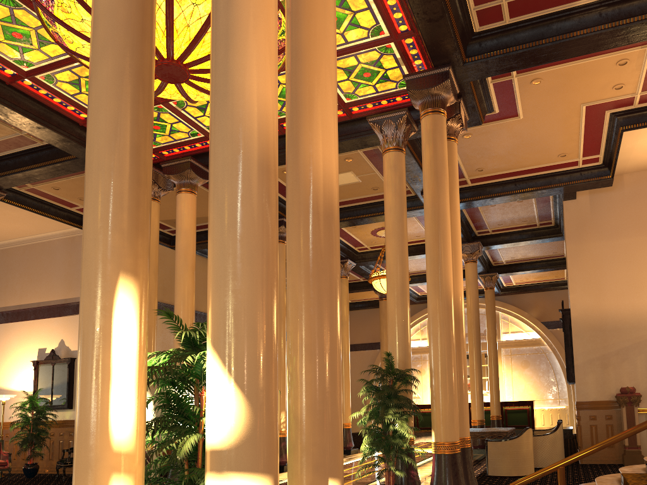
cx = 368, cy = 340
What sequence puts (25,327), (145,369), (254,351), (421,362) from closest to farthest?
(254,351) → (145,369) → (25,327) → (421,362)

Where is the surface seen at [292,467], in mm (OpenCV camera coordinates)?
(-437, 771, 3325)

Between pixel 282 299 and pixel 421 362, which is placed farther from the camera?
pixel 421 362

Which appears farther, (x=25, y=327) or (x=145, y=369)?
(x=25, y=327)

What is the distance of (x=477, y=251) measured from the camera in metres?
15.4

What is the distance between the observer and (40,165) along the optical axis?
390 inches

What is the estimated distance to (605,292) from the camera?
12.1 metres

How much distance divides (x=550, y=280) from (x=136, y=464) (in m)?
21.4

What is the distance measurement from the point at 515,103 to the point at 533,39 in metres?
1.92

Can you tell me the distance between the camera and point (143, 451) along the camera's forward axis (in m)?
2.97

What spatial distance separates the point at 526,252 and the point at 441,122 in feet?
36.9

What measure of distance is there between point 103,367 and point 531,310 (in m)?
22.2

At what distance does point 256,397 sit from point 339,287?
1.19 meters

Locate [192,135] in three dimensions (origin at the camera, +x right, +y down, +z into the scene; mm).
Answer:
(-3075, -3555, 9529)

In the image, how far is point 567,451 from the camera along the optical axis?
14.7 meters

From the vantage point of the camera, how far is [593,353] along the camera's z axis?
12004 millimetres

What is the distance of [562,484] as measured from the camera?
4.77 metres

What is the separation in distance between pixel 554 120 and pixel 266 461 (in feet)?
29.5

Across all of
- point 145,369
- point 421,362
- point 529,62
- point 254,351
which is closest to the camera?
point 254,351

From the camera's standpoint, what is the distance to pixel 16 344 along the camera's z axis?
14751 millimetres

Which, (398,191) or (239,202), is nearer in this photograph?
(239,202)

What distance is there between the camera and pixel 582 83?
331 inches

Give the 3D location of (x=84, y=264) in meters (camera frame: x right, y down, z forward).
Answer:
(-1.52, -0.40, 2.95)
